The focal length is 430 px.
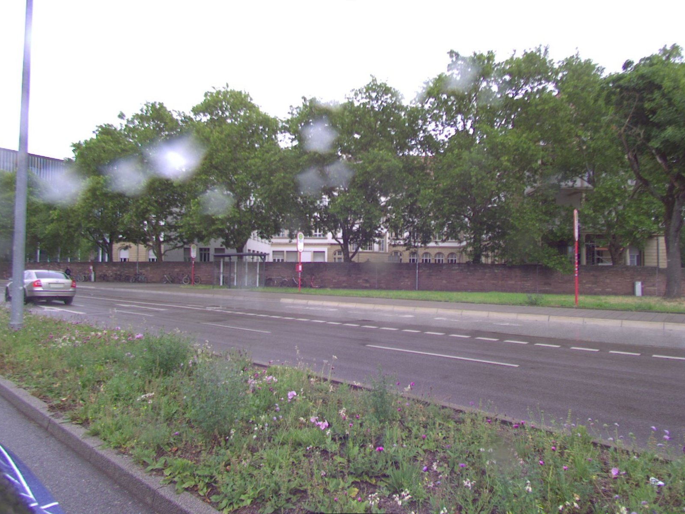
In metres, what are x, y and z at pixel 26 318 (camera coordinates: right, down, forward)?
(-7.42, 1.40, 10.26)

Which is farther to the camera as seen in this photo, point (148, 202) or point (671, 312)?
point (148, 202)

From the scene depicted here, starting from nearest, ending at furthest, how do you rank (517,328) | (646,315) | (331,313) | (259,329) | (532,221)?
1. (259,329)
2. (517,328)
3. (646,315)
4. (331,313)
5. (532,221)

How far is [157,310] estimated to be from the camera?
1712 centimetres

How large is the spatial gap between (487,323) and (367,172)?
2087cm

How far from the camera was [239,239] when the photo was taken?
36.3 m

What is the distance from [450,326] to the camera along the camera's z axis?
12.8 m

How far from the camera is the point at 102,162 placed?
131 ft

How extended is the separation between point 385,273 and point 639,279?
2013 cm

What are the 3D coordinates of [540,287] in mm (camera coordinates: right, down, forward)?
(15951, 2383, 34081)

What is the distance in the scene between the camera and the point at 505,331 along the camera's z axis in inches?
465

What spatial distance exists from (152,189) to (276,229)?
12173mm

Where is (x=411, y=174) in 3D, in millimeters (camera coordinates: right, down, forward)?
(5918, -6847, 36517)

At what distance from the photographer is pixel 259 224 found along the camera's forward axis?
36857 mm

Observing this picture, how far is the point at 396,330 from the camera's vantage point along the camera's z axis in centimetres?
1168

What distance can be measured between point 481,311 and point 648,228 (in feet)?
66.4

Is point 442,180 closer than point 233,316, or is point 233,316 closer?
point 233,316

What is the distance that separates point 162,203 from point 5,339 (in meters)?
33.6

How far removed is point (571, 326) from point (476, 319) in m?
3.02

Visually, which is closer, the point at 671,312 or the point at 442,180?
the point at 671,312

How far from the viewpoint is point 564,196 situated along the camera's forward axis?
46.5 metres

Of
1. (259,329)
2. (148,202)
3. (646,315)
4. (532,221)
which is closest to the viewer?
(259,329)

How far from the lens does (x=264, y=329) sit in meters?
11.3
